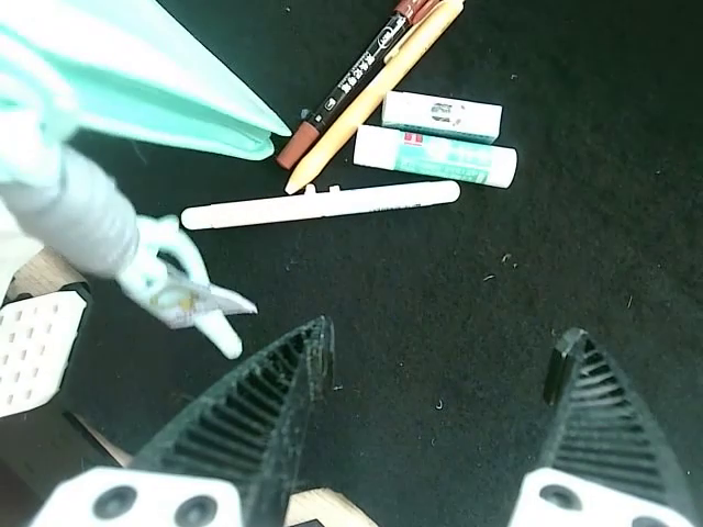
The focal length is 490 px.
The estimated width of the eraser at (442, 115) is twenty millimetres.
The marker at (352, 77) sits two hundred seventy-six millimetres from the camera.
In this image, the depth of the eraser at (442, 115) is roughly two hundred seventy-two millimetres.
